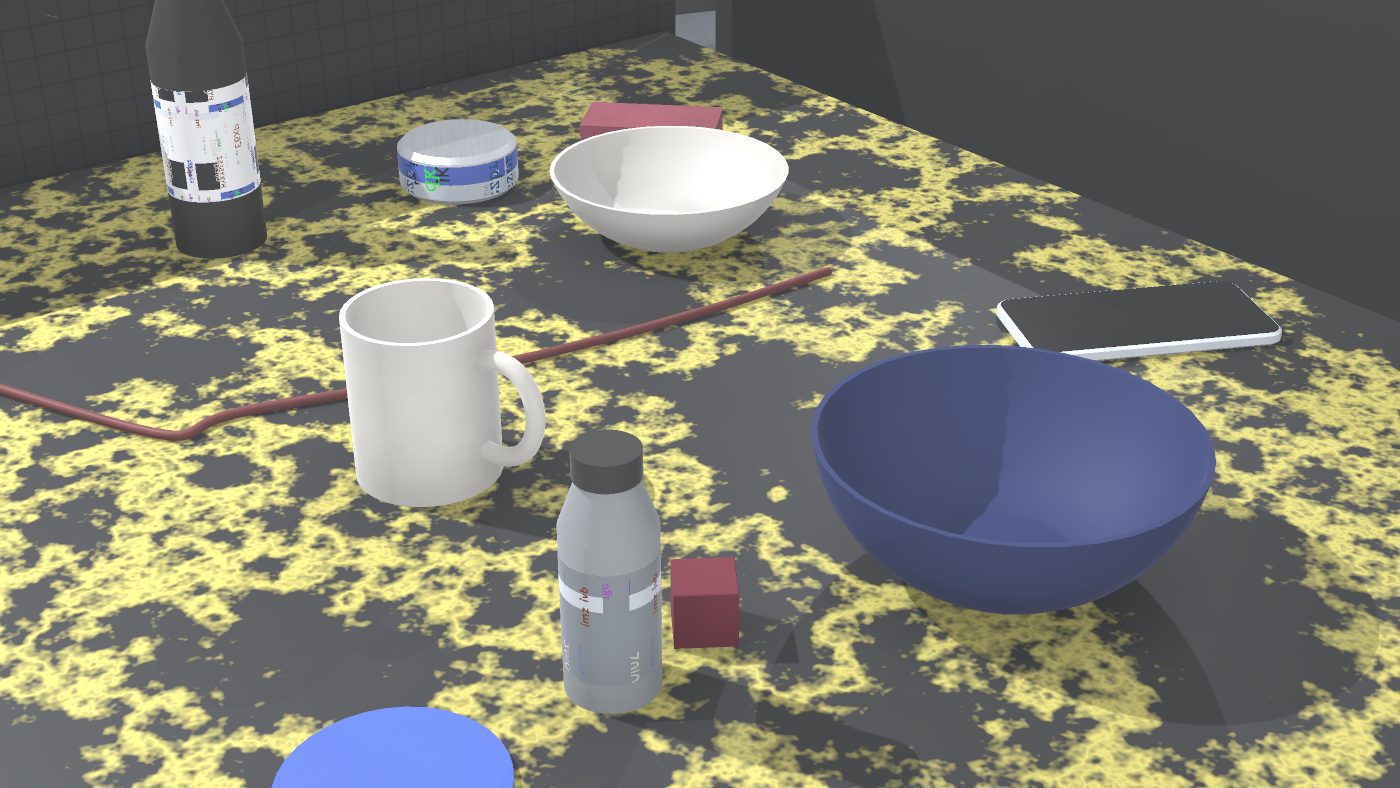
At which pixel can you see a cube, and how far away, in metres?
[704, 602], 0.801 metres

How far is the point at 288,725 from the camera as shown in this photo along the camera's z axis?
2.513 feet

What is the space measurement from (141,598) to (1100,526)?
18.22 inches

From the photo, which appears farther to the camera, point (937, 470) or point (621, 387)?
point (621, 387)

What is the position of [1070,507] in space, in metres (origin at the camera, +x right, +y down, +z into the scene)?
(0.186, 0.057, 0.900)

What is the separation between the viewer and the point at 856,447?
0.893 m

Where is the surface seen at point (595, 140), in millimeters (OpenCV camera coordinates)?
(-73, -177, 1252)

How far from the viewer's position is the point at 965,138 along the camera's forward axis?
1459 mm

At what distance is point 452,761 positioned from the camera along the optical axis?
739mm

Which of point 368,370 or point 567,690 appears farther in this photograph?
point 368,370

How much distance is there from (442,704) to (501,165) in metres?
0.570

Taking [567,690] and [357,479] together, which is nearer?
[567,690]

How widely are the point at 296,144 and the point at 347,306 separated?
1.628 feet

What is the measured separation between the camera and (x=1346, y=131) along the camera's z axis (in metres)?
1.177

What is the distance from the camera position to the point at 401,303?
0.942 meters

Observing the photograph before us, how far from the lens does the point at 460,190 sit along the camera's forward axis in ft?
4.120

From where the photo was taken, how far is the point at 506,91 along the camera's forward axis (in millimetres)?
1473

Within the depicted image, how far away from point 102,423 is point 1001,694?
1.693 ft

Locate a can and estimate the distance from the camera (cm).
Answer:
(457, 161), 124.8 cm
